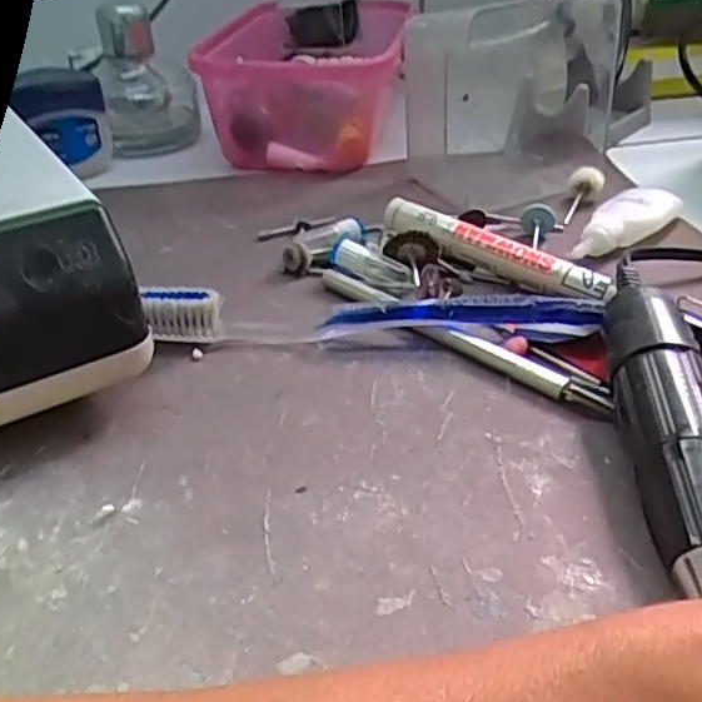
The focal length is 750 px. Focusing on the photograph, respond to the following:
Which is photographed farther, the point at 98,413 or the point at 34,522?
the point at 98,413

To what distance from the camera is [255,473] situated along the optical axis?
0.756 ft

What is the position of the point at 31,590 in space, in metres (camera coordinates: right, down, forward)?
(-0.084, 0.063, 0.195)

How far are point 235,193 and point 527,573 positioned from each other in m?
0.280

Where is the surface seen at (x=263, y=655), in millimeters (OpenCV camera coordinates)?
(-21, 73, 179)

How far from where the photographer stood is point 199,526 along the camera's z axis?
213 millimetres

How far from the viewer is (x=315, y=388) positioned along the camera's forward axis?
0.265m

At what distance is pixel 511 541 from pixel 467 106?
0.957 ft

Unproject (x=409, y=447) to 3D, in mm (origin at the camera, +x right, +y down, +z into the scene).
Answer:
(19, 31, 239)

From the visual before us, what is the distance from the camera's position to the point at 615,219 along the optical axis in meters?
0.339

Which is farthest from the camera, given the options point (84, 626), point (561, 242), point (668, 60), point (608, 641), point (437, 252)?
point (668, 60)

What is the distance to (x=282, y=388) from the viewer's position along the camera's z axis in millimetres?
264

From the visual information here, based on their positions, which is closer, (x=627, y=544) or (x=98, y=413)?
(x=627, y=544)

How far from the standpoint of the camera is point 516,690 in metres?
0.106

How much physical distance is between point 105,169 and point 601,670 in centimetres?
41.6

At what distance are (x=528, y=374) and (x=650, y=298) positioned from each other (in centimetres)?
4.7

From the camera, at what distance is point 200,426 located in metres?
0.250

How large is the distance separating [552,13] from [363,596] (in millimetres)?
357

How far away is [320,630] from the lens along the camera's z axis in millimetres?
185

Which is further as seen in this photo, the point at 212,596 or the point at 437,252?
the point at 437,252

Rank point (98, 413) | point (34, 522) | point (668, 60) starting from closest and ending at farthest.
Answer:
point (34, 522) < point (98, 413) < point (668, 60)

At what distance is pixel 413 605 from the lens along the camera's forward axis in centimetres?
19.1

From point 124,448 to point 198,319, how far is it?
6.1cm
